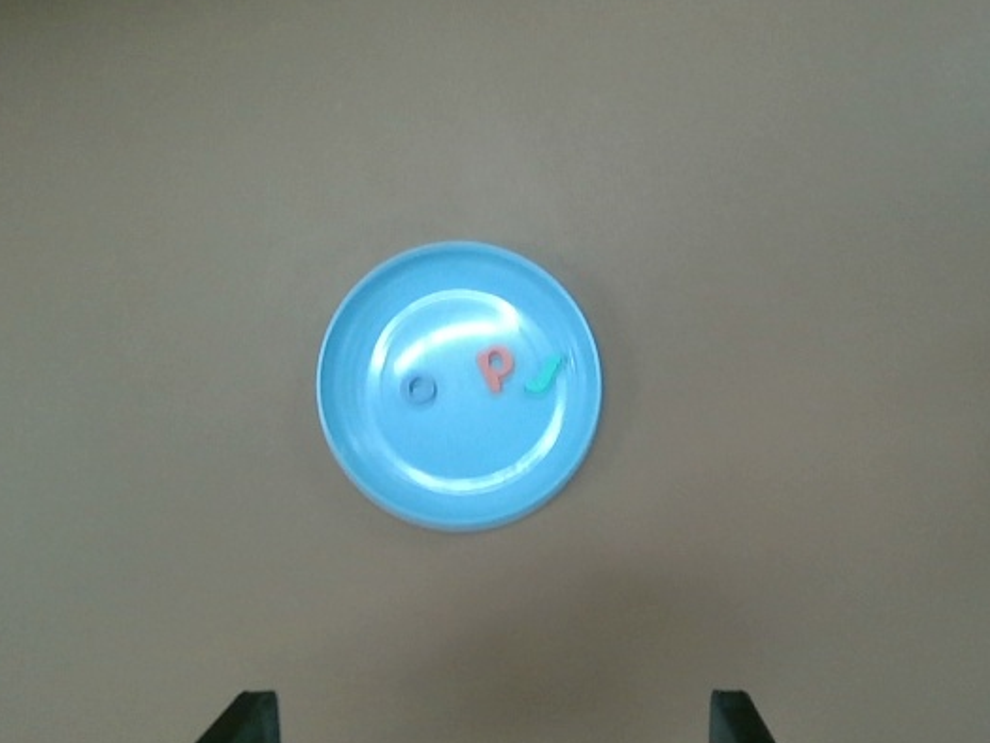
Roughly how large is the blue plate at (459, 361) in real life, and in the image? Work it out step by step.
True span ≈ 20.1 cm
Edge pixels: (459, 244), (459, 528)
Apparent span = 528 - 244 = 284 px
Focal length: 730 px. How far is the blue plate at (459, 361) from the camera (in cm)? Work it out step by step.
Distance = focal length · true span / apparent span = 730 · 20.1 / 284 = 51.7 cm
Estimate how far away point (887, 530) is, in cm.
56.0
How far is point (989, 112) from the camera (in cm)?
55.0
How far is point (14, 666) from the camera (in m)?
0.53
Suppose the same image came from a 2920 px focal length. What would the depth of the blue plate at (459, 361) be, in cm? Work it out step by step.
Distance = focal length · true span / apparent span = 2920 · 20.1 / 284 = 206.7 cm
